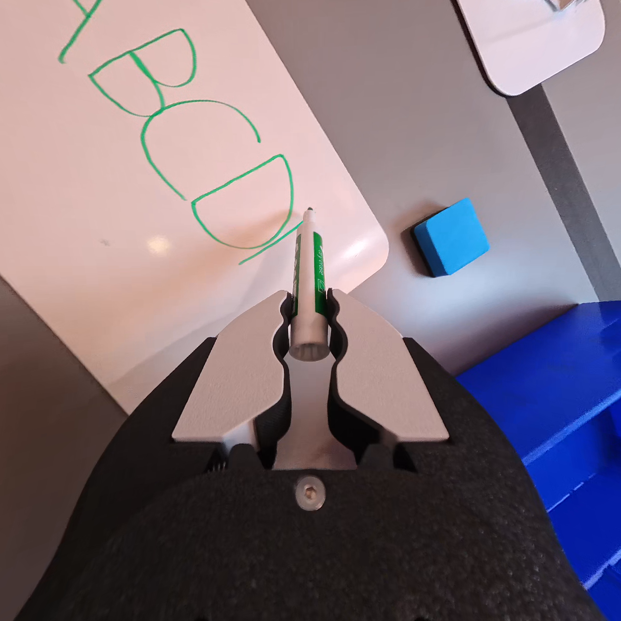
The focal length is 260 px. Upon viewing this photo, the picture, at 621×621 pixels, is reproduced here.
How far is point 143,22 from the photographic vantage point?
169 millimetres

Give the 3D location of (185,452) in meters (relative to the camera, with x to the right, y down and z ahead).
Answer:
(-0.029, 0.033, 0.060)

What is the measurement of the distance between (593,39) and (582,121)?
3.11 inches

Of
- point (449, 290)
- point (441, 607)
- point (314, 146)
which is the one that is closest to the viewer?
point (441, 607)

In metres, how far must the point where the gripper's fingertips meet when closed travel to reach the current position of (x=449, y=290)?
0.16

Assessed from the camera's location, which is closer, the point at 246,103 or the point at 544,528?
the point at 544,528

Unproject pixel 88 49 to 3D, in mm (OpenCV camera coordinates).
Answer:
(-139, -163, 162)

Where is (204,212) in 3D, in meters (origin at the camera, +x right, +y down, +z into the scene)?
(-0.075, -0.069, 0.183)

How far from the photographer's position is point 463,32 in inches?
9.04

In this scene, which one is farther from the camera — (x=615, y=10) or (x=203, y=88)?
(x=615, y=10)

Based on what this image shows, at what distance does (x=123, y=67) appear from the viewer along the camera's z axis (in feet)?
0.55

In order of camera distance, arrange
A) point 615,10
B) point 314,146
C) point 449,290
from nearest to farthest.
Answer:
point 314,146 → point 449,290 → point 615,10

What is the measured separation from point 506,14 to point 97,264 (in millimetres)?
400

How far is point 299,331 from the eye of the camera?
113 mm

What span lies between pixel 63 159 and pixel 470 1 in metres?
0.35

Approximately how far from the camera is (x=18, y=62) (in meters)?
0.15

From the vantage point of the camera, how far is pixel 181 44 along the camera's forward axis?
0.574ft

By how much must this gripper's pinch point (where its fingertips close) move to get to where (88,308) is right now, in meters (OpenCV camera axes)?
(-0.143, 0.007, 0.024)

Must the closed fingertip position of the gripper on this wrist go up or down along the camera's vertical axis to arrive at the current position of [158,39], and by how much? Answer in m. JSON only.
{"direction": "up", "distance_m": 0.170}

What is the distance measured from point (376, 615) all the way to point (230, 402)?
5.0cm

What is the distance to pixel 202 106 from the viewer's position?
180 mm

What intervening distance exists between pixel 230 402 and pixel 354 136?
22.2 centimetres

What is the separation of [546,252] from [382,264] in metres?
0.19

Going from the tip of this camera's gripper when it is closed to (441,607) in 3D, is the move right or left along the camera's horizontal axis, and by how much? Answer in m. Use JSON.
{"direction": "right", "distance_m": 0.019}

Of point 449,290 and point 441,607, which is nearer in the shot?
point 441,607

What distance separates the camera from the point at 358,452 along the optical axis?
0.242ft

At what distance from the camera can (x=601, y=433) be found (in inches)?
11.44
